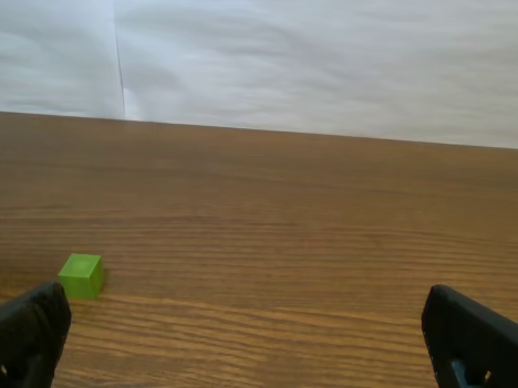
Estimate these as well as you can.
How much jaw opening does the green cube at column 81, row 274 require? 35mm
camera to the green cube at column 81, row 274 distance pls 301mm
